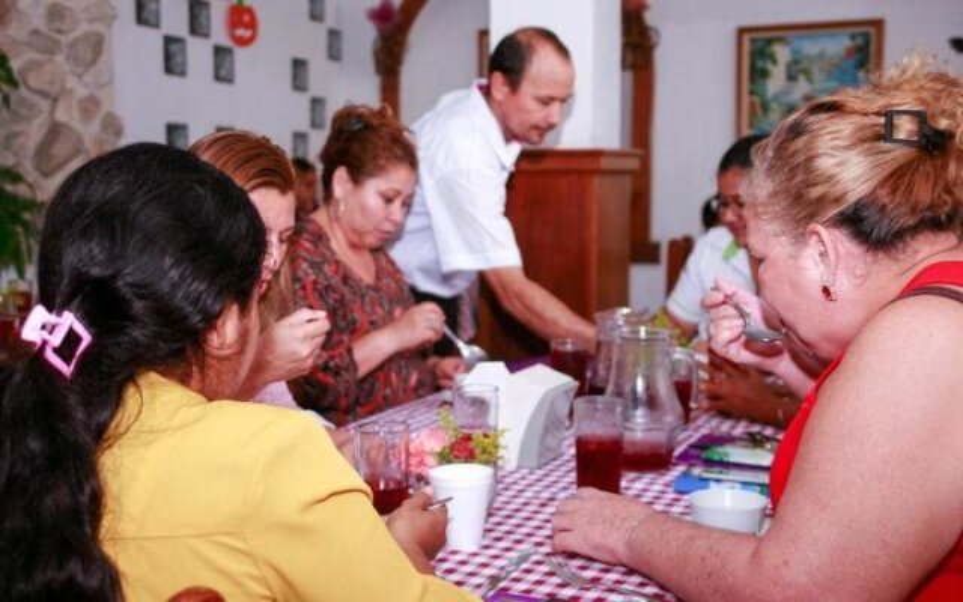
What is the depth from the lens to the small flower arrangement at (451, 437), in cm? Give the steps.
Edge pixels: (410, 441), (503, 441)
Actual span parallel to the image plane ≈ 15.1 cm
Span in the image = 503 - 410 = 93 px
Focal length ≈ 1120 px
Distance from the camera = focal length · actual span / span in the image = 1120 · 15.1 / 93 = 181.8 cm
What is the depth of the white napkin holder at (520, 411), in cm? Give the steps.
Edge pixels: (460, 382), (577, 382)
Actual span parallel to the image plane ≈ 22.2 cm
Span in the image = 577 - 460 = 117 px
Distance from the camera = focal length · actual span / span in the image = 1120 · 22.2 / 117 = 212.5 cm
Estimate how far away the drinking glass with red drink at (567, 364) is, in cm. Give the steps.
Edge pixels: (577, 344), (577, 395)
Actual span parallel to the image plane ≈ 12.1 cm
Span in the image = 395 - 344 = 51 px
Distance from the camera = focal length · actual span / span in the image = 1120 · 12.1 / 51 = 265.7 cm
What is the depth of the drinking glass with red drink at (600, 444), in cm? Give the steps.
Edge pixels: (598, 395), (598, 489)
Actual span parallel to the image plane ≈ 16.0 cm
Span in the image = 489 - 395 = 94 px
Distance from the camera = focal length · actual span / span in the image = 1120 · 16.0 / 94 = 190.6 cm
